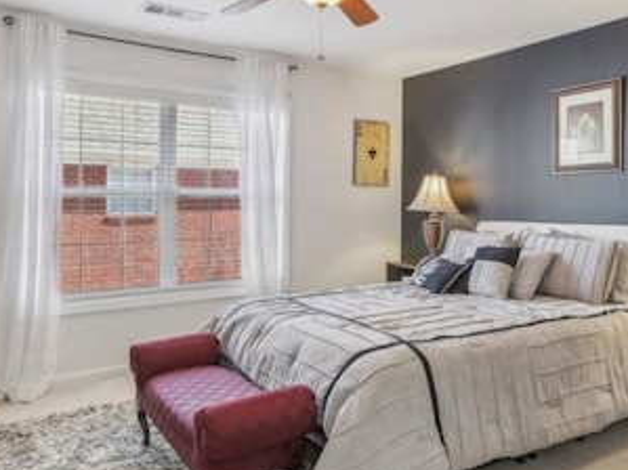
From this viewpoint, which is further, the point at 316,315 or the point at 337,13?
the point at 337,13

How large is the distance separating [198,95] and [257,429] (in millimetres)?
2903

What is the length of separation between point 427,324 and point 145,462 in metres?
1.47

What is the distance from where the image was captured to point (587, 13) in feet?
11.2

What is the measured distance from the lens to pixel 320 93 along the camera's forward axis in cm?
481

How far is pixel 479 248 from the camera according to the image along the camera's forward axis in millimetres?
3658

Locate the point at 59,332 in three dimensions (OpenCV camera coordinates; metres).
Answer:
(-1.67, 0.64, 3.86)

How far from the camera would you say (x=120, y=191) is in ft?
13.4

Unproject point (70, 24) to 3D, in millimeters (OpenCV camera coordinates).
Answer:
(-1611, -1413, 3767)

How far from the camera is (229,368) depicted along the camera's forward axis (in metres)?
2.88

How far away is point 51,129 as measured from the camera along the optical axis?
368 cm

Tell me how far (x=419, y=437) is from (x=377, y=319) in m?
0.69

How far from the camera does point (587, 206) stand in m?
3.80

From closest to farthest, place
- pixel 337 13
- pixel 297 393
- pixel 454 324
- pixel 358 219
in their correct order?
pixel 297 393 < pixel 454 324 < pixel 337 13 < pixel 358 219

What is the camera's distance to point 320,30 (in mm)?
3825

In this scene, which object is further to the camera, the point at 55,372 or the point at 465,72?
the point at 465,72

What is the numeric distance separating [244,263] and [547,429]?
262 cm

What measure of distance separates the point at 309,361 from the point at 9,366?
2.25 m

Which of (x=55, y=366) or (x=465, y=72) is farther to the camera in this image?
(x=465, y=72)

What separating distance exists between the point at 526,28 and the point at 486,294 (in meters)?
1.86

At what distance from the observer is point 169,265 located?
4317mm

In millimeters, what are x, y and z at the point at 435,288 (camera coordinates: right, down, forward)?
(789, 336, 3582)

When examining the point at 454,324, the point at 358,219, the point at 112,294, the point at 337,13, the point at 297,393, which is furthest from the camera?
the point at 358,219
